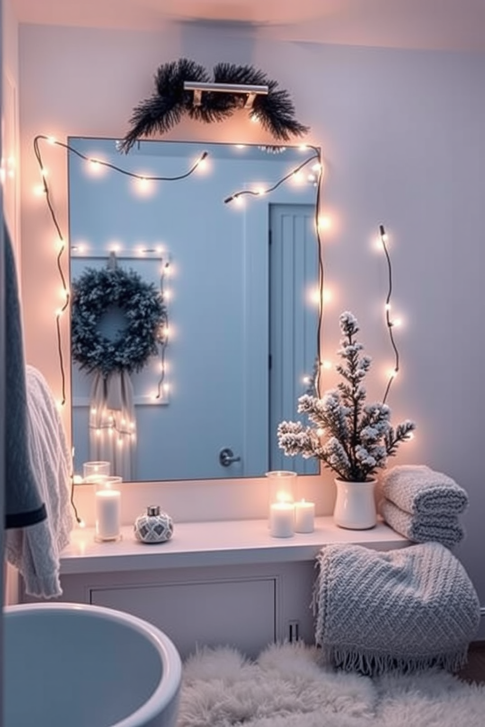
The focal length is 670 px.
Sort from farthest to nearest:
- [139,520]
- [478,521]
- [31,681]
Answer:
1. [478,521]
2. [139,520]
3. [31,681]

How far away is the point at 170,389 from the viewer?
2430 millimetres

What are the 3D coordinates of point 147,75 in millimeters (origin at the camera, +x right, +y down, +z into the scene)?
(-336, -1021, 2393)

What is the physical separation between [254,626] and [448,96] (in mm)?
2077

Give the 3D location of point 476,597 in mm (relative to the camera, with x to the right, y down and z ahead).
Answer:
(748, 748, 2152)

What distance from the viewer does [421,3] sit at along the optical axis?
7.32ft

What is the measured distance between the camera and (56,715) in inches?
57.9

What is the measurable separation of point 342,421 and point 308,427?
0.60 ft

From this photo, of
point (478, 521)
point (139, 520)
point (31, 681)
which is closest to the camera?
point (31, 681)

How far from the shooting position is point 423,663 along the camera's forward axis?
214 centimetres

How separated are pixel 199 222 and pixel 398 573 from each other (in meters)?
1.37

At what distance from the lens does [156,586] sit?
225cm

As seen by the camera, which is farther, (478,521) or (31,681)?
(478,521)

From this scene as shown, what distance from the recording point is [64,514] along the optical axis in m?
2.01

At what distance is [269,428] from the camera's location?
2.47 m

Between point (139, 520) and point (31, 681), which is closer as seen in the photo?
point (31, 681)

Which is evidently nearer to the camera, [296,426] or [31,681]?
[31,681]

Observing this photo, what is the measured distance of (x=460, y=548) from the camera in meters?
2.60

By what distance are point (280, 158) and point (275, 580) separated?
1503 millimetres

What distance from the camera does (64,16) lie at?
228cm

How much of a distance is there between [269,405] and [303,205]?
75 centimetres

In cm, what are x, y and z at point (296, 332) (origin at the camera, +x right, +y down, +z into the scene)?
(20, -11, 249)

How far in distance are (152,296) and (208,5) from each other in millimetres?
992
